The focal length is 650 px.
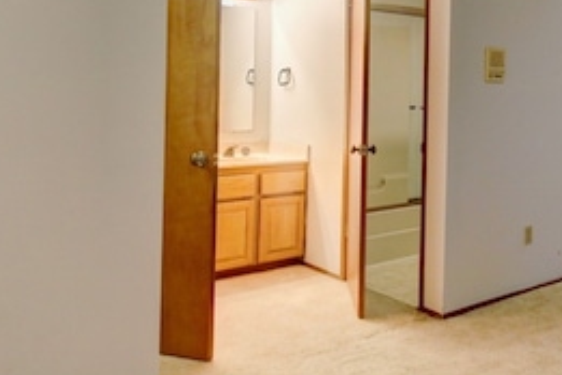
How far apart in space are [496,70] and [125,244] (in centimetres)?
216

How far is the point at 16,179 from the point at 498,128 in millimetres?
2431

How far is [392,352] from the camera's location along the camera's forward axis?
3.20 metres

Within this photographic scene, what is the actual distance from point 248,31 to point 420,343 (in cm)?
276

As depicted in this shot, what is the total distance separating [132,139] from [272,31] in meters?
2.66

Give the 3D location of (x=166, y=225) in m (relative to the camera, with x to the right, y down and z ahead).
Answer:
(-0.49, 0.15, 3.24)

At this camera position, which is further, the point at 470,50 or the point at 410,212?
the point at 410,212

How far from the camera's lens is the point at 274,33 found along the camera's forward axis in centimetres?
503

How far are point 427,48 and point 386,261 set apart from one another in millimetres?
1930

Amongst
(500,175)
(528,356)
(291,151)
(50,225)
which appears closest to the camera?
(50,225)

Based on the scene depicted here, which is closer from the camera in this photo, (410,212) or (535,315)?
(535,315)

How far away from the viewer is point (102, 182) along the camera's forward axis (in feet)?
8.58

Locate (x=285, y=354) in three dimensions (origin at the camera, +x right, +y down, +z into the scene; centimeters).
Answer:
(5, 76, 327)

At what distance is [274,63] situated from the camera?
505cm

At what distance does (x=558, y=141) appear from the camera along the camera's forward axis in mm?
3942

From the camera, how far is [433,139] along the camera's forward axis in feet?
11.6

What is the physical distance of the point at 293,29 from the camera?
481cm

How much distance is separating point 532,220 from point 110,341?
247cm

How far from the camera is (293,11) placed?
4796mm

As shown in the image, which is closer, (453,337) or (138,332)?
(138,332)

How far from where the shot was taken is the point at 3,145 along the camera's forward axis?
7.99 ft

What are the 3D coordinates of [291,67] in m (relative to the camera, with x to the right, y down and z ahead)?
(0.09, -0.90, 4.88)

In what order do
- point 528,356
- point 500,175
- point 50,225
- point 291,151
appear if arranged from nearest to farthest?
point 50,225 → point 528,356 → point 500,175 → point 291,151
